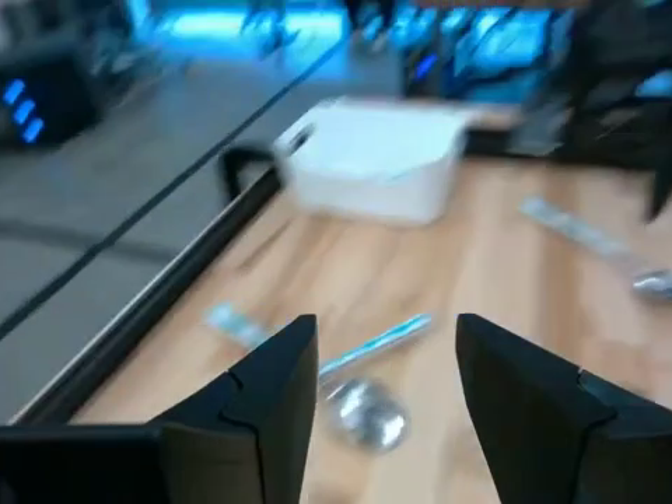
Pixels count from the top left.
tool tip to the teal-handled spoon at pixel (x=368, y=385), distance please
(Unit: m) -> Distance is 0.25 m.
